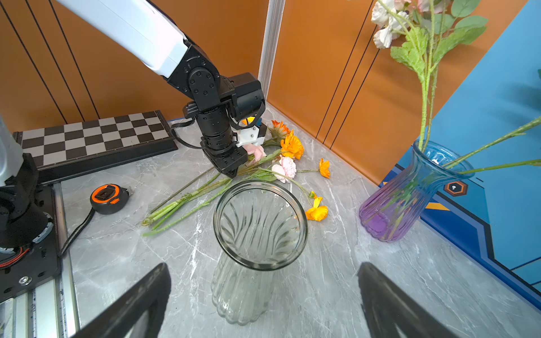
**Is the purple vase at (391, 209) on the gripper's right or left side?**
Right

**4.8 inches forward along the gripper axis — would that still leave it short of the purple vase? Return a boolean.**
True

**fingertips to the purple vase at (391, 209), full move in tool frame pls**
11.4 inches to the right, 7.4 inches down, 10.6 inches forward

